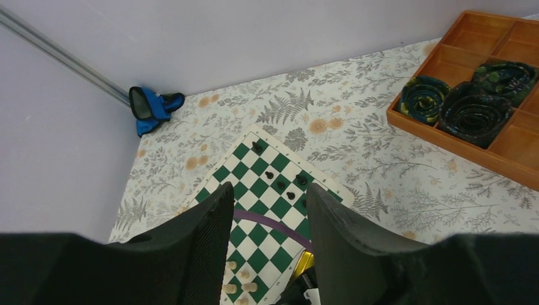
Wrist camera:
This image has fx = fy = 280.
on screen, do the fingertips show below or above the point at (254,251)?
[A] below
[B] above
[B]
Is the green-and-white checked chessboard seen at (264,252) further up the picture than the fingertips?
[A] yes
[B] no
[B]
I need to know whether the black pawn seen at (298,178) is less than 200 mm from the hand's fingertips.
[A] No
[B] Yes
[A]
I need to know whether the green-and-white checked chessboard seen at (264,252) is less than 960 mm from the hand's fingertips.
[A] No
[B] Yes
[B]
